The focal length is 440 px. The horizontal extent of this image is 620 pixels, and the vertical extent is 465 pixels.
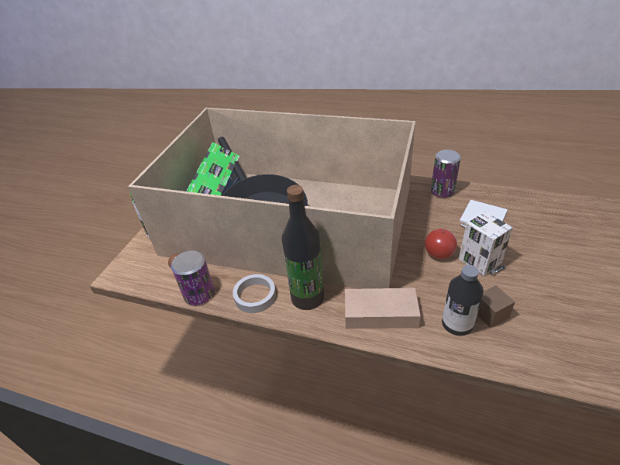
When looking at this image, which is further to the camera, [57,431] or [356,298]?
[356,298]

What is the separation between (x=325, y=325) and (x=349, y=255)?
0.16 meters

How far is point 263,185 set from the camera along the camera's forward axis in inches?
47.18

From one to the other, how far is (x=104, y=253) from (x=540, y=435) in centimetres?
190.2

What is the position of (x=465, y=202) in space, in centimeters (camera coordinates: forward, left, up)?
(121.2, -43.0, 8.3)

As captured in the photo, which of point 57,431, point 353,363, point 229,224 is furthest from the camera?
point 353,363

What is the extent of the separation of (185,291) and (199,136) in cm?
49.6

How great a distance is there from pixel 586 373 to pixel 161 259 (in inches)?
38.13

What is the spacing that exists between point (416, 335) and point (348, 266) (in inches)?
7.95

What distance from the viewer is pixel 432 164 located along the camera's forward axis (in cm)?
243.1

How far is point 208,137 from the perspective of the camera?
1.30m

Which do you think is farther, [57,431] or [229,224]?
[229,224]

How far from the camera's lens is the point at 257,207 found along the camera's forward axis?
3.034 feet

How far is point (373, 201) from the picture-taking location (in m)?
1.24

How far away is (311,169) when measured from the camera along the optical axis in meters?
1.31

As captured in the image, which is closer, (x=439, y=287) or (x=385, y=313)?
(x=385, y=313)

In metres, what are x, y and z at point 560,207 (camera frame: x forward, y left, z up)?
(1.168, -0.668, 0.067)

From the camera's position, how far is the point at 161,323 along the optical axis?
173.5 centimetres

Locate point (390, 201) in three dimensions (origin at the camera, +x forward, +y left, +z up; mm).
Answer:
(1234, -226, 86)

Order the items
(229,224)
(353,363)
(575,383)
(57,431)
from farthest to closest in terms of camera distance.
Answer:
1. (353,363)
2. (229,224)
3. (575,383)
4. (57,431)

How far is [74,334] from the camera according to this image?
1725 millimetres

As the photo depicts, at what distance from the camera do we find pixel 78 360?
163.2 centimetres

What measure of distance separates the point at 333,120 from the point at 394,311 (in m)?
0.55
